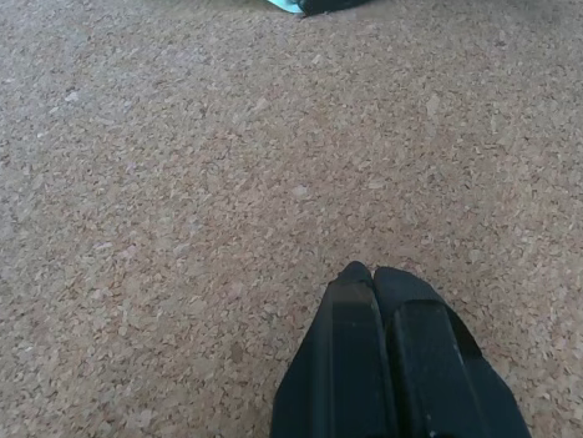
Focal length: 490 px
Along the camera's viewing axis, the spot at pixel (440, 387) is 6.0cm out.
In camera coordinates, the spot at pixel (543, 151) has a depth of 12.0cm.
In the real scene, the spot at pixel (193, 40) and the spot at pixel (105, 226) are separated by 7.7cm, point to point.
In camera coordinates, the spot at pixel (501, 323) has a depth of 9.5cm.
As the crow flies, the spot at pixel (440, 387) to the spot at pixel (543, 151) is 8.4cm.
